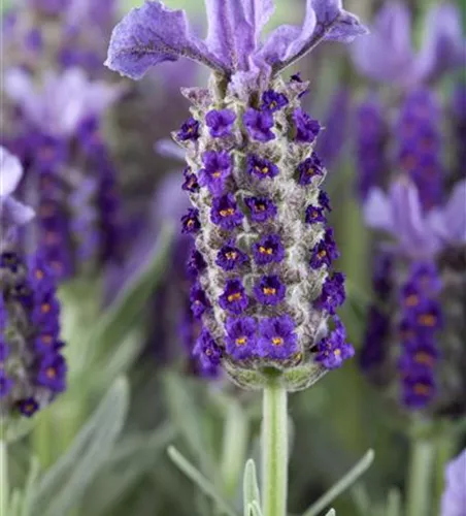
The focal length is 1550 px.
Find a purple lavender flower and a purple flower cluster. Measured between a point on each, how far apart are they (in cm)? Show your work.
Purple lavender flower: at (334, 348), depth ~ 18.6 cm
Purple flower cluster: at (420, 334), depth ~ 23.0 cm
Gap in the image plane ~ 1.6 cm
Depth gap = 23.0 - 18.6 = 4.4 cm
Straight-line distance = sqrt(gap in the image plane**2 + depth gap**2) = sqrt(1.6**2 + 4.4**2) = 4.7 cm
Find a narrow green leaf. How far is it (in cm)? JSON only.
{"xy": [131, 297], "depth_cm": 25.8}
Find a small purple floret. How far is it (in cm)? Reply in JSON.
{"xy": [240, 337], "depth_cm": 18.3}
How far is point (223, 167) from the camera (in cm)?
17.8
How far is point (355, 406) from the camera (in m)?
0.286
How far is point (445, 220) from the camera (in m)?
0.233
